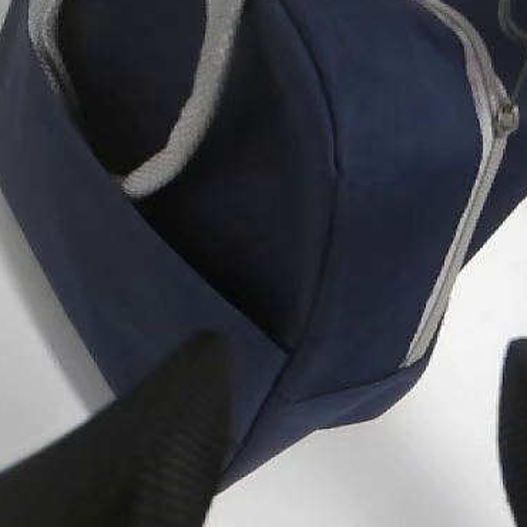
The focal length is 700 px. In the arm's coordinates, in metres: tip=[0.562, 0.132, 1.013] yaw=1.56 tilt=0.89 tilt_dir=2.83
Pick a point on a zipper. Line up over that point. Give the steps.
Zipper: at (497, 114)
Spot straight below the gripper: (181, 522)
Offset right in the image: about 0.047 m
Offset up in the image: about 0.093 m
Image right, in the arm's axes = (cos(yaw), sin(yaw)) = (cos(1.56), sin(1.56)) = (0.011, 1.000)
Image up, in the arm's axes = (-sin(yaw), cos(yaw)) = (-1.000, 0.011)
Move = offset right * image right + offset up * image up = 0.047 * (0.011, 1.000) + 0.093 * (-1.000, 0.011) = (-0.092, 0.048) m
New position = tip + move = (0.562, 0.132) + (-0.092, 0.048) = (0.470, 0.180) m
Distance to move = sqrt((-0.092)^2 + 0.048^2) = 0.104 m
Lined up to begin with (within 0.02 m)? 0.104 >= 0.02, so no
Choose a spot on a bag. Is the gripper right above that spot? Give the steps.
Bag: at (257, 138)
Spot straight below the gripper: (181, 522)
Offset right in the image: about -0.016 m (measured in the arm's xy plane; from this camera angle, the point appears right of the landing spot)
Offset up in the image: about 0.085 m
Image right, in the arm's axes = (cos(yaw), sin(yaw)) = (cos(1.56), sin(1.56)) = (0.011, 1.000)
Image up, in the arm's axes = (-sin(yaw), cos(yaw)) = (-1.000, 0.011)
Move = offset right * image right + offset up * image up = -0.016 * (0.011, 1.000) + 0.085 * (-1.000, 0.011) = (-0.085, -0.015) m
New position = tip + move = (0.562, 0.132) + (-0.085, -0.015) = (0.477, 0.117) m
Distance to move = sqrt((-0.085)^2 + (-0.015)^2) = 0.086 m
Lined up (within 0.02 m)? 0.086 >= 0.02, so no
